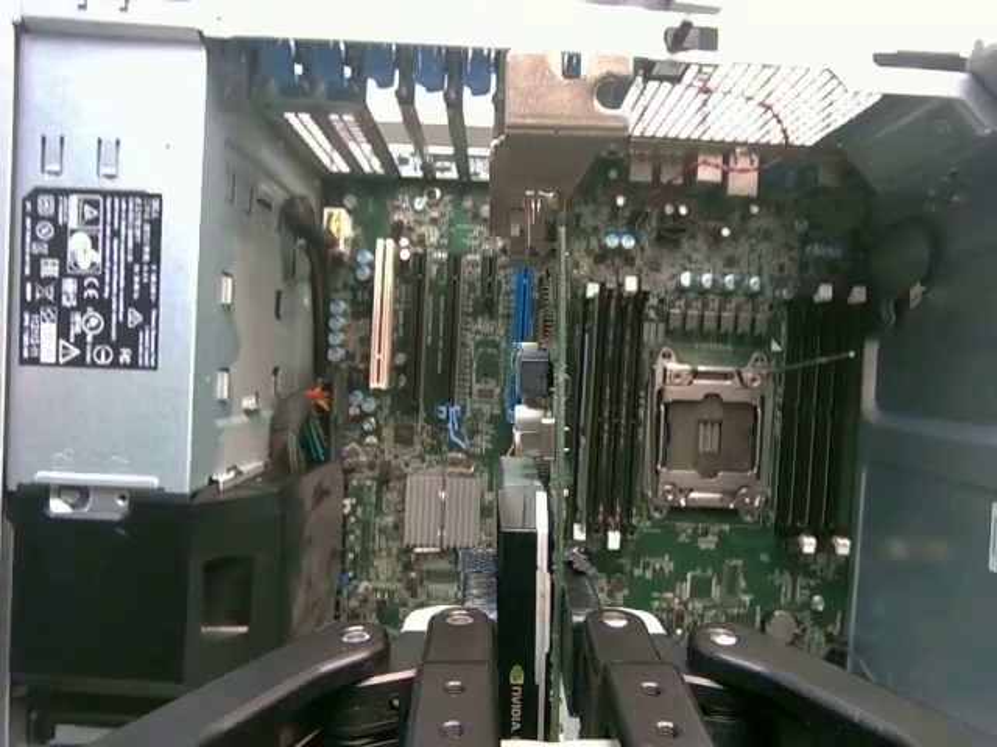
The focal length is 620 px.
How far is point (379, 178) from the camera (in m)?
0.36
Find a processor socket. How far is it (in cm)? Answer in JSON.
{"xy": [709, 438], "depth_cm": 36.7}
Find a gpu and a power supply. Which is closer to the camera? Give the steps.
Gpu: at (522, 624), depth ≈ 12.2 cm
Power supply: at (117, 280), depth ≈ 22.0 cm
Depths: 12.2 < 22.0
Answer: gpu
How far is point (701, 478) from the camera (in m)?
0.36
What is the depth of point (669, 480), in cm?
36.5
